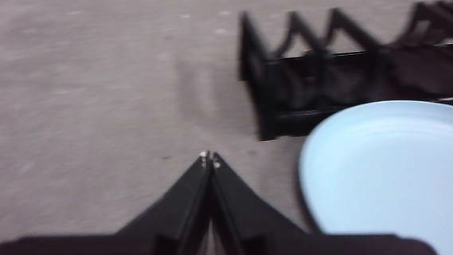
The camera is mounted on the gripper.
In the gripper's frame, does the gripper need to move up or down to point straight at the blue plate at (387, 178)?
Down.
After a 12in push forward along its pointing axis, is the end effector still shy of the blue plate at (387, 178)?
No.
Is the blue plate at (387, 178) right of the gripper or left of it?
right
